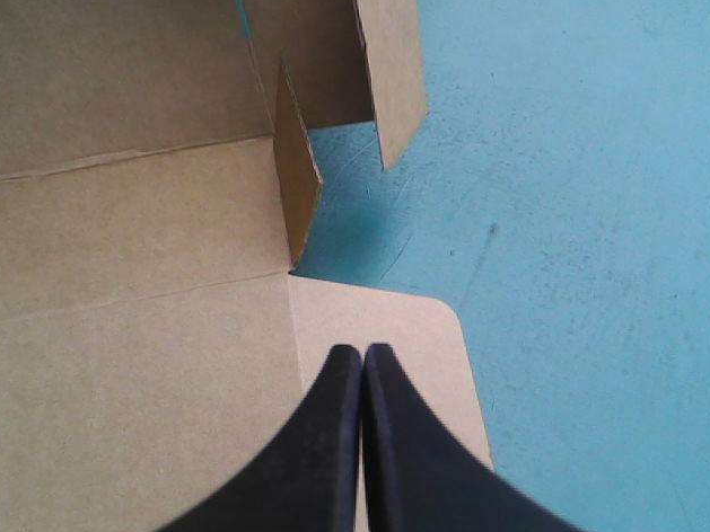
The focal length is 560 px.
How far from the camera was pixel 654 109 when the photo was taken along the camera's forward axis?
1.518 feet

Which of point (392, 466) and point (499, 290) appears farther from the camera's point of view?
point (499, 290)

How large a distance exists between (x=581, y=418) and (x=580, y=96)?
26.2 centimetres

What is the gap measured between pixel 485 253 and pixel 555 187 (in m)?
0.083

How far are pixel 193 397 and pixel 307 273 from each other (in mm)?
106

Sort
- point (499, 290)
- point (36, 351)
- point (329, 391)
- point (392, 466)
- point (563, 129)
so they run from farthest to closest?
point (563, 129), point (499, 290), point (36, 351), point (329, 391), point (392, 466)

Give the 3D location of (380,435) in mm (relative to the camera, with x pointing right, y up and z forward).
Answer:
(4, -25, 85)

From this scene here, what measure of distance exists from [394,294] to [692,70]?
346 millimetres

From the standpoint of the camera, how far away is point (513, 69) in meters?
0.466

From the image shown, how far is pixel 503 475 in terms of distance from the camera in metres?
0.340

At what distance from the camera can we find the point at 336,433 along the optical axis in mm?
85

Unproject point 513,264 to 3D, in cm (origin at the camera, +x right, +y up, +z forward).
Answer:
(11.1, 0.1, 39.4)

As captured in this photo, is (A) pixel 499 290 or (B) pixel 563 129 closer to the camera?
(A) pixel 499 290

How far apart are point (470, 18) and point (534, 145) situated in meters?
0.138

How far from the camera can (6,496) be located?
30.7cm

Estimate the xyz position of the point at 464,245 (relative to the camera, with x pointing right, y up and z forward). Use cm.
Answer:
(7.8, 1.5, 39.7)

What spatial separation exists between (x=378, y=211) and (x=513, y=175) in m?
0.110

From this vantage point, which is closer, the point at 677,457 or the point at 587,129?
the point at 677,457

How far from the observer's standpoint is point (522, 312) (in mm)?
381

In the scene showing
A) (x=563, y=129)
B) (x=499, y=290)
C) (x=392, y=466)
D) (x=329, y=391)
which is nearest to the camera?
(x=392, y=466)

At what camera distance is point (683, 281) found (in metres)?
0.402

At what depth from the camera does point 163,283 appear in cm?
35.5

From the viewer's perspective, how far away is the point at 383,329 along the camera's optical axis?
36.6 centimetres
